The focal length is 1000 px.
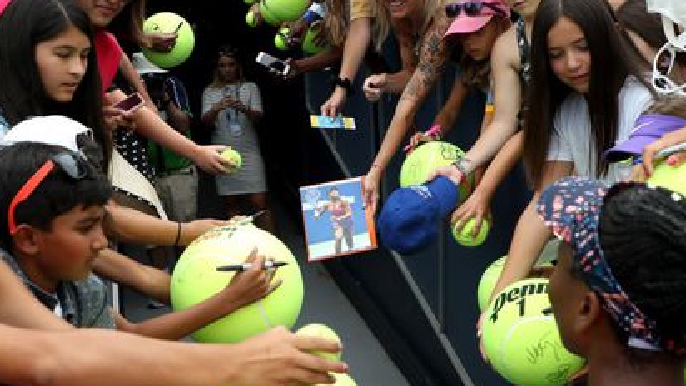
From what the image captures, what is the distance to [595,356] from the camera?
1.77 m

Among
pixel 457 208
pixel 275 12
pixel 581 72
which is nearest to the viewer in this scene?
pixel 581 72

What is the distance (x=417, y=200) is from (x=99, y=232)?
4.70 feet

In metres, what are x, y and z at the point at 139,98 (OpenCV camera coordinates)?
(-0.86, -0.40, 4.20)

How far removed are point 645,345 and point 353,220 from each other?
6.75 ft

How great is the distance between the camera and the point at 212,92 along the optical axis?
22.6 feet

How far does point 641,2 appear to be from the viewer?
336cm

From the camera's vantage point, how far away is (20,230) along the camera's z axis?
7.89ft

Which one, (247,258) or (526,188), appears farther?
(526,188)

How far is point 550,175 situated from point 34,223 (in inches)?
65.4

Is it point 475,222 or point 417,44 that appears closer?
point 475,222

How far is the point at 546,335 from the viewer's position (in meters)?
2.53

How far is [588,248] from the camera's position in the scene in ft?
5.58

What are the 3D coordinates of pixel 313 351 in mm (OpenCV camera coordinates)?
(-61, 332, 2101)

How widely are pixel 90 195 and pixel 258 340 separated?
0.68m

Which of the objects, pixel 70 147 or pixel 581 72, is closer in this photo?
pixel 70 147

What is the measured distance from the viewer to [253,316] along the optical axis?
2580 millimetres

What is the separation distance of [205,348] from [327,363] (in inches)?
10.1

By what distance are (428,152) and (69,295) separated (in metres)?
1.67

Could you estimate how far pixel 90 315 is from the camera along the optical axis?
2.66 meters

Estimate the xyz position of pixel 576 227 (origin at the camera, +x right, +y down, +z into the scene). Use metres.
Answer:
(0.41, 0.06, 1.76)

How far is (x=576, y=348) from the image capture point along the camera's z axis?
1834 millimetres

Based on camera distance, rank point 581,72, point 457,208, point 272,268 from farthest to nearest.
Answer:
point 457,208
point 581,72
point 272,268
